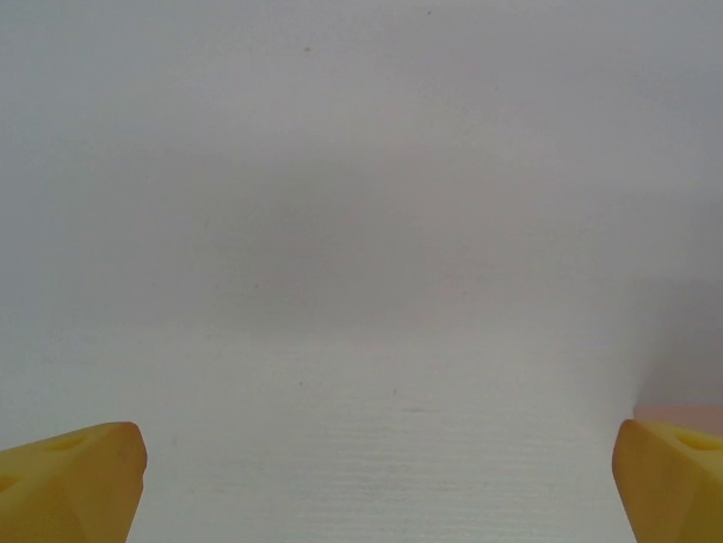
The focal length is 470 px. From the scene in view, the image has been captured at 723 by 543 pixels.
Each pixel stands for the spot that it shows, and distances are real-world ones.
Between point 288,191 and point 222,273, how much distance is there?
0.056 meters

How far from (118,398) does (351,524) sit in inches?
4.80

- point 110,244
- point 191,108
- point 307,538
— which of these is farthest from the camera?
point 191,108

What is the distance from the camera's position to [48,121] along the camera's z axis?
0.245m

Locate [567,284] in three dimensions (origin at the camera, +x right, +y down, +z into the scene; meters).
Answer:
(0.115, 0.007, 0.261)

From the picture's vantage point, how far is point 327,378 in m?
0.230

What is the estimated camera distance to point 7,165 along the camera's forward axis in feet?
0.774

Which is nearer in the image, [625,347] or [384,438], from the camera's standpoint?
[384,438]

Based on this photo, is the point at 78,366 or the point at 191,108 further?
the point at 191,108

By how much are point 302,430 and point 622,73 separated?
0.301 metres

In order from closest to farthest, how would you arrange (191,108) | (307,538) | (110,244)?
(307,538) < (110,244) < (191,108)

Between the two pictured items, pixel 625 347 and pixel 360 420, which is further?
pixel 625 347

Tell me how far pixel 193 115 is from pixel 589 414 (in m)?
0.267

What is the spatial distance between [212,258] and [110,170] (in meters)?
0.072

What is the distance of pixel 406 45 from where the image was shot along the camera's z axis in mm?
290

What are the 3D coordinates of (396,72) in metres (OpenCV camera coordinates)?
(0.021, -0.121, 0.284)

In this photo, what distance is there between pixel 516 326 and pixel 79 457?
0.217m

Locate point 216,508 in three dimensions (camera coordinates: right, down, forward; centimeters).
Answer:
(-6.5, 10.6, 20.7)

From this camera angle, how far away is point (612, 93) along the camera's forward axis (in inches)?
11.91

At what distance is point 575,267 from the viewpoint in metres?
0.265

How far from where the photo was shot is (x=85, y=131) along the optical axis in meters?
0.246

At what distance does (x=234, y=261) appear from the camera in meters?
0.239

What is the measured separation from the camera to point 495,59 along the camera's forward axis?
297mm
